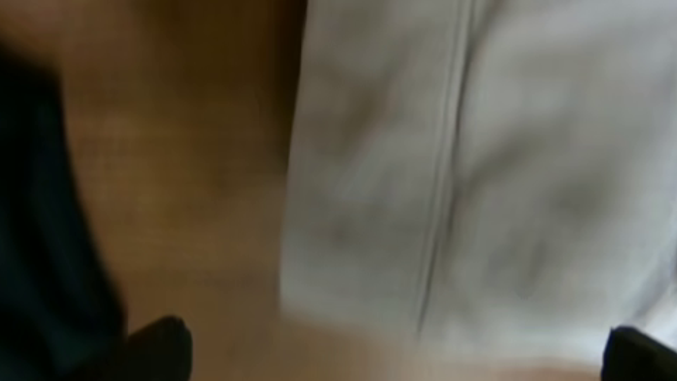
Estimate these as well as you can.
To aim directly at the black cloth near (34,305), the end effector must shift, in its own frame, down.
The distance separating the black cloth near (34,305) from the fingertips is 16.9 centimetres.
